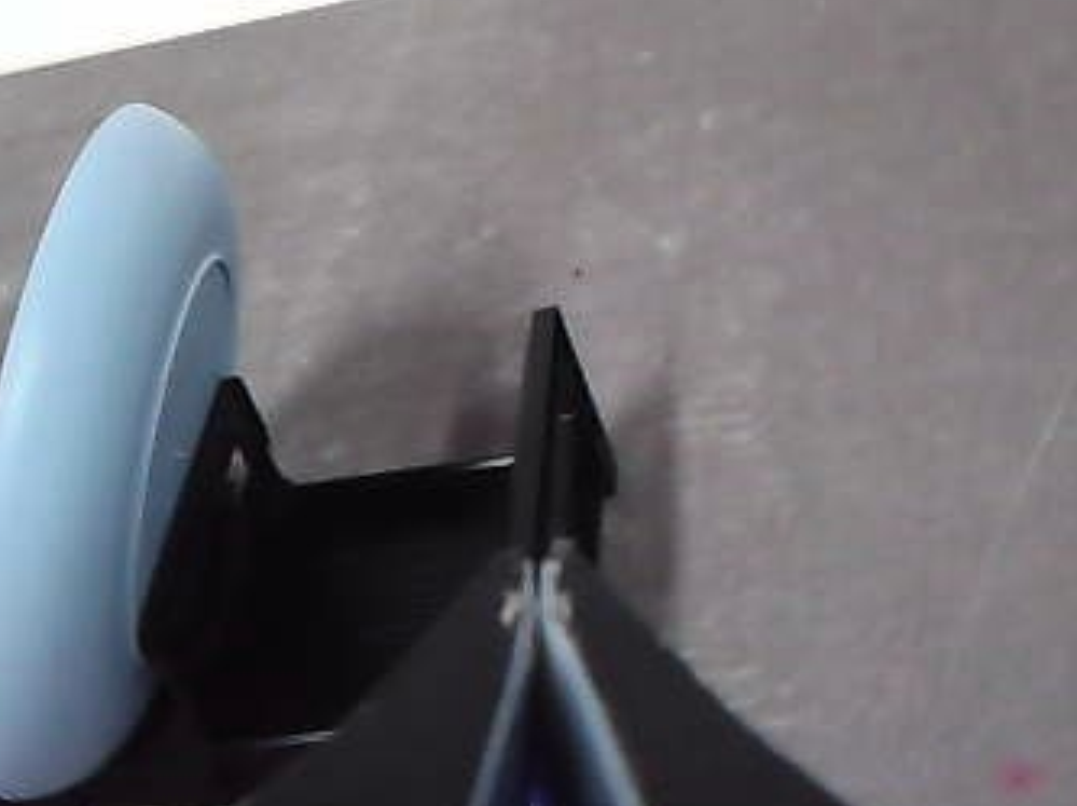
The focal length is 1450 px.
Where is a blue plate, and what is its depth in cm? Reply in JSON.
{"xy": [95, 445], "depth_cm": 34.4}
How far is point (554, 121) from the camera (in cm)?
68.3
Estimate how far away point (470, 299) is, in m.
0.598
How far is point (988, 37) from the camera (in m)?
0.636
